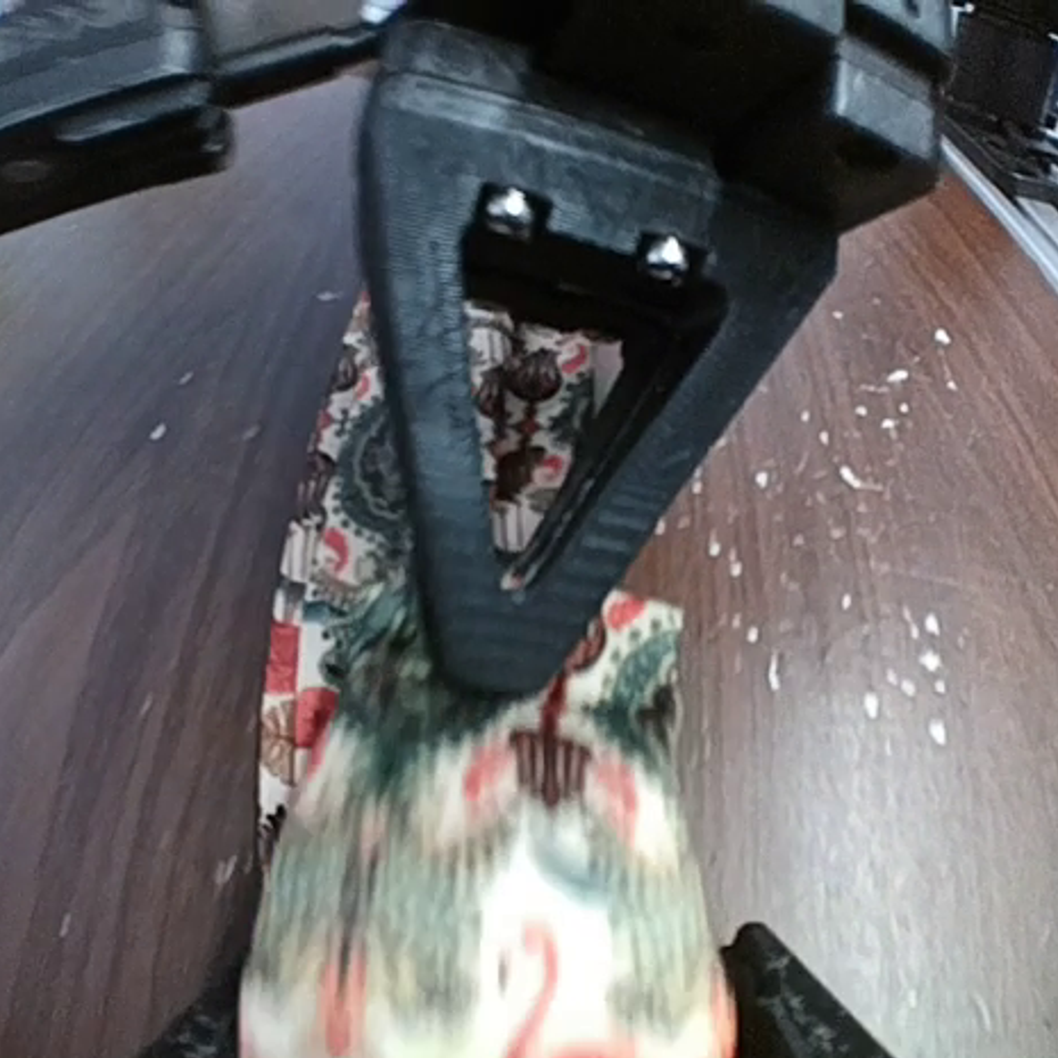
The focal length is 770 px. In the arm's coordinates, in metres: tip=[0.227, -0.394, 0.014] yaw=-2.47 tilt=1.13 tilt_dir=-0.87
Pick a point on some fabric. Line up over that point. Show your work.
Fabric: at (481, 920)
Spot straight below the gripper: (516, 966)
Offset right in the image ≈ -0.002 m
Offset up in the image ≈ -0.001 m
Image right, in the arm's axes = (cos(yaw), sin(yaw)) = (cos(-2.47), sin(-2.47)) = (-0.783, -0.622)
Image up, in the arm's axes = (-sin(yaw), cos(yaw)) = (0.622, -0.783)
Move = offset right · image right + offset up · image up = -0.002 · (-0.783, -0.622) + (-0.001) · (0.622, -0.783) = (0.001, 0.002) m
Target = tip + move = (0.227, -0.394) + (0.001, 0.002) = (0.228, -0.392) m
Distance to move = √(0.001² + 0.002²) = 0.002 m
Lined up before the move (within 0.02 m)? 0.002 < 0.02, so yes
